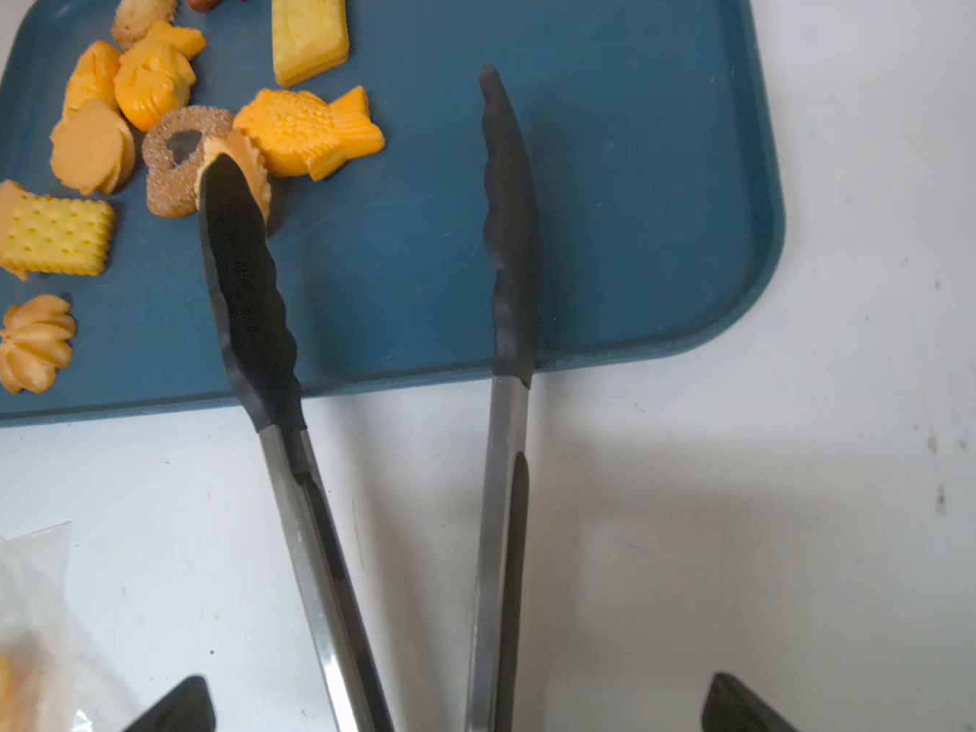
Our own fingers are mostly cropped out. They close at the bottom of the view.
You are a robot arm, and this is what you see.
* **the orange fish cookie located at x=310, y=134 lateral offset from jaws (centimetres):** left 5.7
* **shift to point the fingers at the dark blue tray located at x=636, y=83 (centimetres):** right 6.4, up 11.2
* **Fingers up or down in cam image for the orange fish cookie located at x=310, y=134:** up
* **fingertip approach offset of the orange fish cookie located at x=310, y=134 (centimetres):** 15.9
